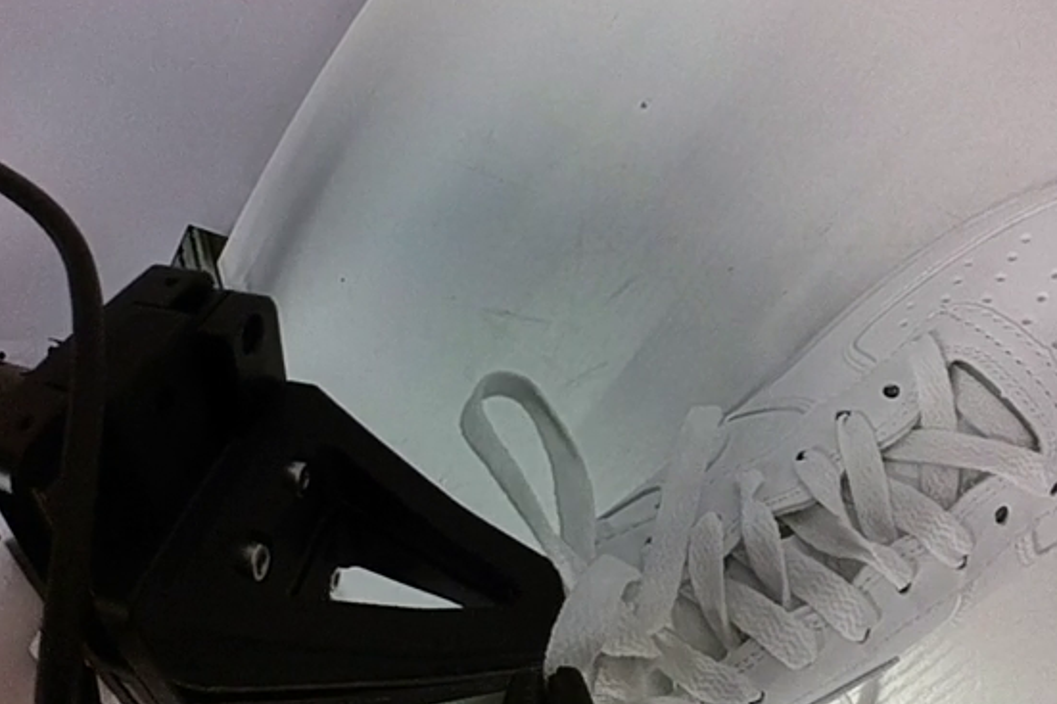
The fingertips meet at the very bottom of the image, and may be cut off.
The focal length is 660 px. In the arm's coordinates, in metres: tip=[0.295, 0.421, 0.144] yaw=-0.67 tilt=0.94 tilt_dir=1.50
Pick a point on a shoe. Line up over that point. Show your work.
Shoe: at (983, 399)
Spot straight below the gripper: (672, 653)
Error right in the image ≈ 0.062 m
Error up in the image ≈ 0.048 m
Image right, in the arm's axes = (cos(yaw), sin(yaw)) = (cos(-0.67), sin(-0.67)) = (0.784, -0.621)
Image up, in the arm's axes = (-sin(yaw), cos(yaw)) = (0.621, 0.784)
Move = error right × image right + error up × image up = 0.062 × (0.784, -0.621) + 0.048 × (0.621, 0.784) = (0.078, -0.001) m
New position = tip + move = (0.295, 0.421) + (0.078, -0.001) = (0.373, 0.420) m
Distance to move = √(0.078² + (-0.001)²) = 0.078 m
Lined up before the move (within 0.02 m)? 0.078 ≥ 0.02, so no
